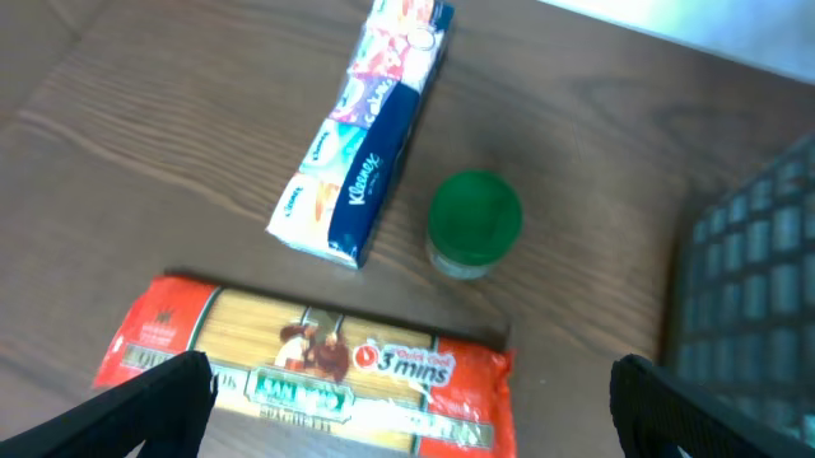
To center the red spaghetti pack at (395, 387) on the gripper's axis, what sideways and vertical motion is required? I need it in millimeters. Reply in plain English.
The alignment correction needed for the red spaghetti pack at (395, 387) in the tool frame is 11 millimeters to the left and 165 millimeters down.
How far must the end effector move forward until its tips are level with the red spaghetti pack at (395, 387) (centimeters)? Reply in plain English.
Depth-wise, along the approach, the red spaghetti pack at (395, 387) lies in front of the fingers by 14.9 centimeters.
